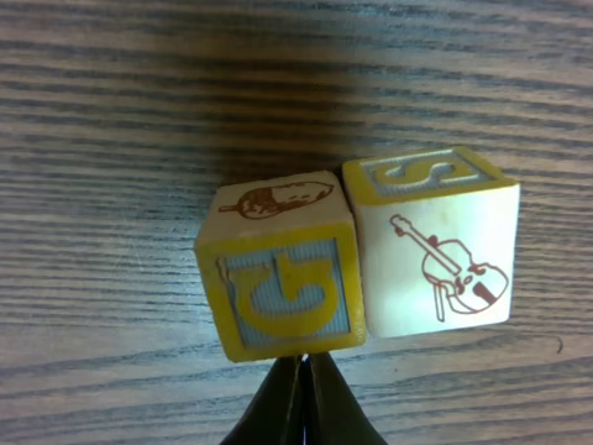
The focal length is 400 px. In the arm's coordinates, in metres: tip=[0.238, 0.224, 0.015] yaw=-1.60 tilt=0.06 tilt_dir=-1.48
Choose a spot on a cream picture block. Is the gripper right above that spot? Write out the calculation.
Cream picture block: at (434, 198)
Spot straight below the gripper: (297, 309)
Offset right in the image ≈ 0.023 m
Offset up in the image ≈ 0.045 m
Image right, in the arm's axes = (cos(yaw), sin(yaw)) = (cos(-1.60), sin(-1.60)) = (-0.029, -1.000)
Image up, in the arm's axes = (-sin(yaw), cos(yaw)) = (1.000, -0.029)
Move = offset right * image right + offset up * image up = 0.023 * (-0.029, -1.000) + 0.045 * (1.000, -0.029) = (0.044, -0.024) m
Goal = tip + move = (0.238, 0.224) + (0.044, -0.024) = (0.282, 0.200) m
Length of the move = sqrt(0.044^2 + (-0.024)^2) = 0.050 m
Lined up (within 0.02 m)? 0.050 >= 0.02, so no
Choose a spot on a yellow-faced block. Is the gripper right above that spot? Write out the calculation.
Yellow-faced block: at (274, 246)
Spot straight below the gripper: (297, 309)
Offset right in the image ≈ -0.005 m
Offset up in the image ≈ 0.036 m
Image right, in the arm's axes = (cos(yaw), sin(yaw)) = (cos(-1.60), sin(-1.60)) = (-0.029, -1.000)
Image up, in the arm's axes = (-sin(yaw), cos(yaw)) = (1.000, -0.029)
Move = offset right * image right + offset up * image up = -0.005 * (-0.029, -1.000) + 0.036 * (1.000, -0.029) = (0.036, 0.004) m
Goal = tip + move = (0.238, 0.224) + (0.036, 0.004) = (0.274, 0.228) m
Length of the move = sqrt(0.036^2 + 0.004^2) = 0.036 m
Lined up (within 0.02 m)? 0.036 >= 0.02, so no
